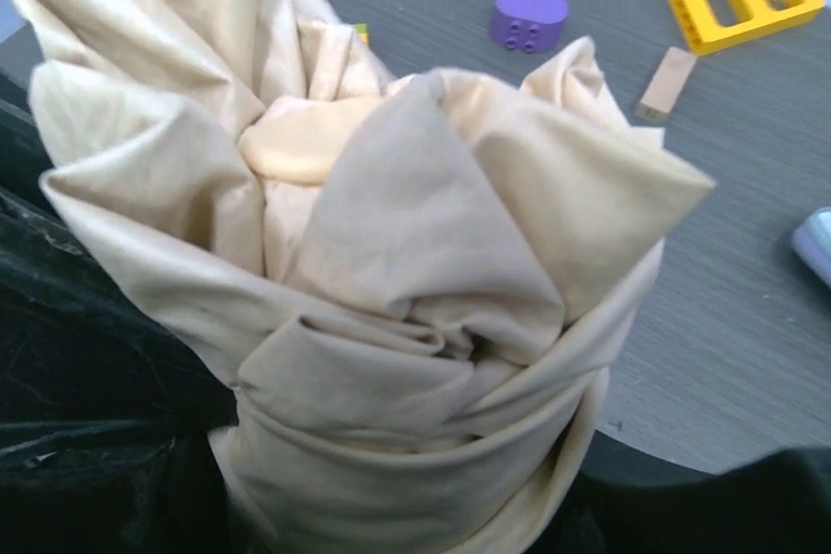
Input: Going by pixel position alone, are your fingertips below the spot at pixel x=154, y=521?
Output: no
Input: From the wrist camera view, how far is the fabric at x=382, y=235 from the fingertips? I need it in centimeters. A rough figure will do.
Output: 9 cm
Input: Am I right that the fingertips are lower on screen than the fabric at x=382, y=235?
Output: yes
